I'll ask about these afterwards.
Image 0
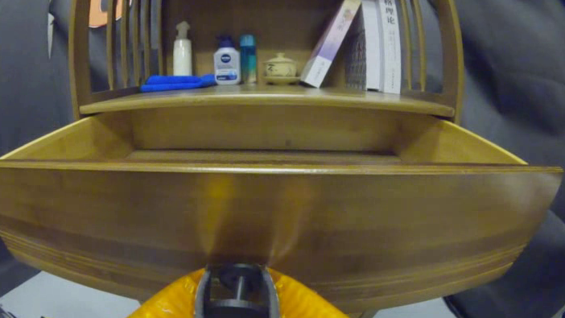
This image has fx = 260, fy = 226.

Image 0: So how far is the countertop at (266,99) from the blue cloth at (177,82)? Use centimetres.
~28.4 centimetres
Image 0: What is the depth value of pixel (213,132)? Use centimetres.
~41.6 centimetres
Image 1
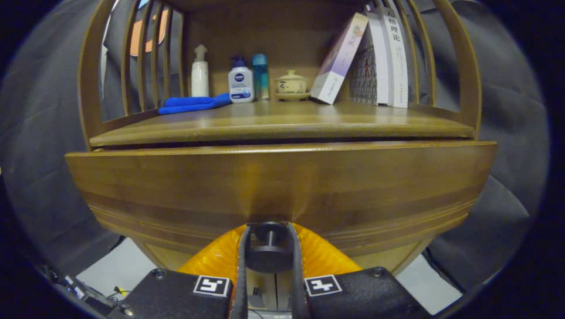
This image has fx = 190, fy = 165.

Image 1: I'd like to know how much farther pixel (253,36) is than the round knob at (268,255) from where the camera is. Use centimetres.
~29.0 centimetres
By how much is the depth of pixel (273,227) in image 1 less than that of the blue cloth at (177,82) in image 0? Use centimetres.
33.6 centimetres
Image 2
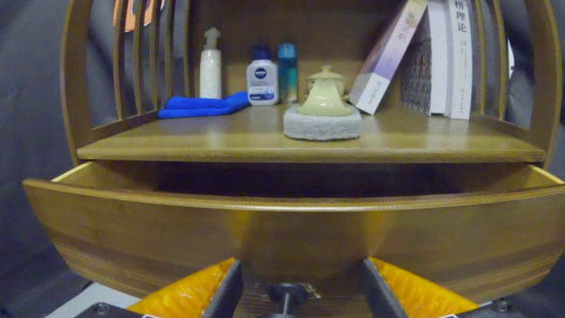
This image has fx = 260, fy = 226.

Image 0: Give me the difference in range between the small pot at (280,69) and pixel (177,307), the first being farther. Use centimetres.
~45.0 centimetres
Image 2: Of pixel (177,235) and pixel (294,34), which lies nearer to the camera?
Pixel (177,235)
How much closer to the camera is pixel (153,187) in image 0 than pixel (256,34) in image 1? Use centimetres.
28.1 centimetres
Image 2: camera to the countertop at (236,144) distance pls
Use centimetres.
~22.3 centimetres
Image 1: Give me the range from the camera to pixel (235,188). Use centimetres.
~14.4 centimetres
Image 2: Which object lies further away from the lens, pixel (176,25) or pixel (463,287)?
Pixel (176,25)
